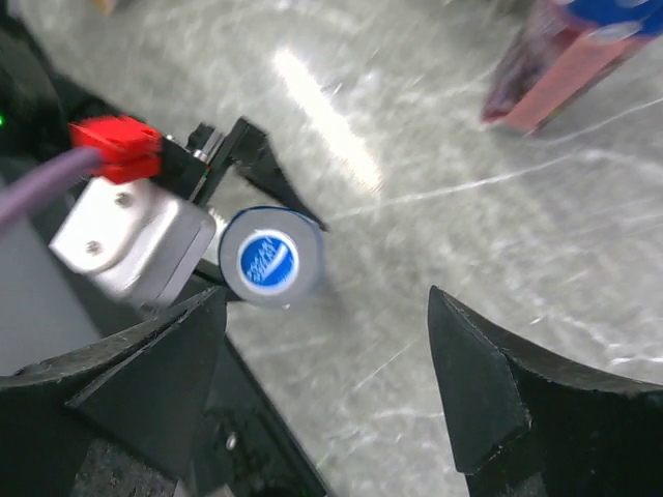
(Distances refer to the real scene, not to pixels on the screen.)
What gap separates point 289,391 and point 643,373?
1.205 ft

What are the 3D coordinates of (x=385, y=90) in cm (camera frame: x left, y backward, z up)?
(-5.2, -45.1, 17.3)

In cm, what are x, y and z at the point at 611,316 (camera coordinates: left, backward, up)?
(-28.3, -41.8, -7.3)

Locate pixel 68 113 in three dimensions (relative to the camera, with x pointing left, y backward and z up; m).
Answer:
(0.140, -0.209, 0.069)

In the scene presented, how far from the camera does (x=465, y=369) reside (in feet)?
0.330

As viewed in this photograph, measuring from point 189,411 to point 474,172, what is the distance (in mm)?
396

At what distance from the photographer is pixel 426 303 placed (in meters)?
0.433

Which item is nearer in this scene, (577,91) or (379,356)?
(577,91)

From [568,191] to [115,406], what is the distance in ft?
1.515

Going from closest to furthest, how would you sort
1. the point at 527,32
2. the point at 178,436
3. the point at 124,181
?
the point at 178,436 → the point at 124,181 → the point at 527,32

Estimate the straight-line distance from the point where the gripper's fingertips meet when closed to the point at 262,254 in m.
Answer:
0.056

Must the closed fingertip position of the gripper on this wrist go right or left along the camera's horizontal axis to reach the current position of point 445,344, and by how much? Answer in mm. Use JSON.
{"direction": "right", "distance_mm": 37}

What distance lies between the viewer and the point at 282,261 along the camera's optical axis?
193 millimetres

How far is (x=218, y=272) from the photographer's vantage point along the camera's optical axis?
0.259m

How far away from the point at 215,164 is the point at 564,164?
0.379 meters

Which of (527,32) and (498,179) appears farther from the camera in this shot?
(498,179)

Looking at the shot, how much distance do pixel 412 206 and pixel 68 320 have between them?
407 millimetres

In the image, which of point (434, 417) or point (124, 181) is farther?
point (434, 417)

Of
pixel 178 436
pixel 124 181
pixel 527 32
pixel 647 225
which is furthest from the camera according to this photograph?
pixel 647 225

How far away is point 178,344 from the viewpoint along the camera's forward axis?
0.107 meters

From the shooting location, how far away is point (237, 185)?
45.7cm

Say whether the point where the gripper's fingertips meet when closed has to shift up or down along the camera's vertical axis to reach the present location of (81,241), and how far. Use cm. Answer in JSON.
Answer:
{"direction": "up", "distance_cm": 2.0}

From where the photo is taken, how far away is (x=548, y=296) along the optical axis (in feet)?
1.392

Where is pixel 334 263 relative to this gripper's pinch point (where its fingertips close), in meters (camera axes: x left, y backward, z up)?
(0.000, -0.294, 0.000)

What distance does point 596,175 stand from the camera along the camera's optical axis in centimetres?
42.8

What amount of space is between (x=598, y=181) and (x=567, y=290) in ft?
0.394

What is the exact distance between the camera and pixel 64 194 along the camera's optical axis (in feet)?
1.518
